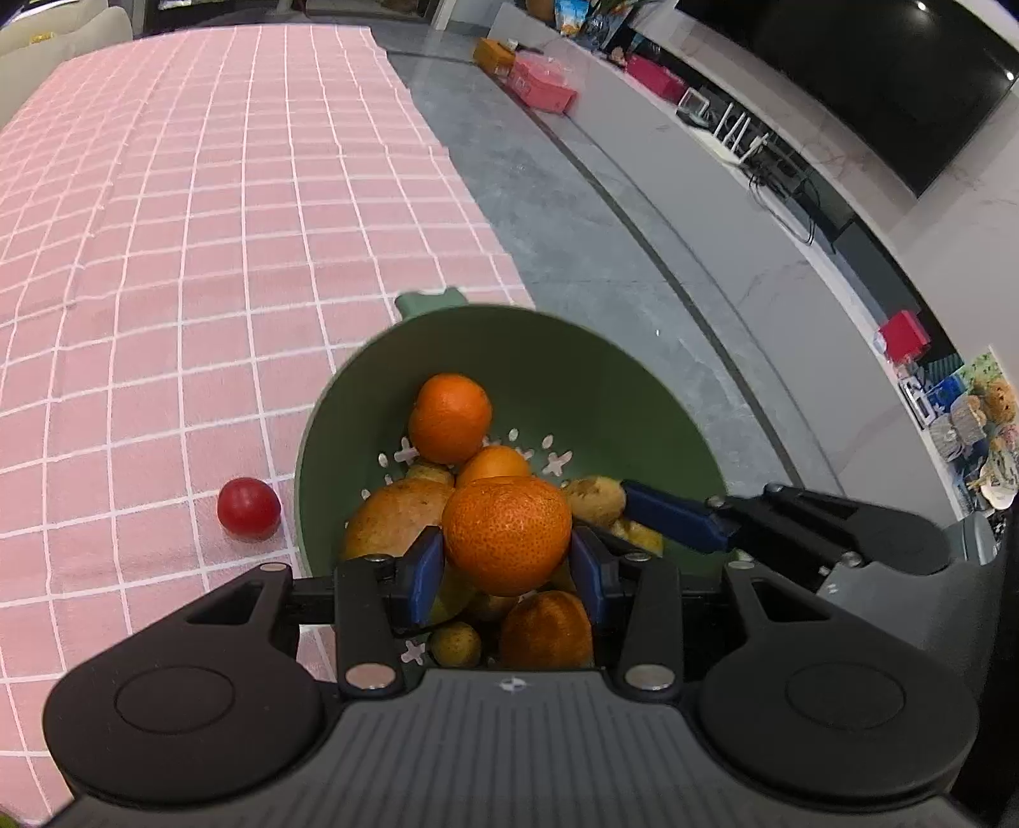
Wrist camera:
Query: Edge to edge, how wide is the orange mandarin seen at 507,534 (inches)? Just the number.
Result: 1.4
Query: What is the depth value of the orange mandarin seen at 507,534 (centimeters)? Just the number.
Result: 12.9
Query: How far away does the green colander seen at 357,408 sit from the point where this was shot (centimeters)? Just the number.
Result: 19.4
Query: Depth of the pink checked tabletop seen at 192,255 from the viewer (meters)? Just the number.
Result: 0.263
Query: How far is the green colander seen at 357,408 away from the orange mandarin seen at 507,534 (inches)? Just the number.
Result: 3.9
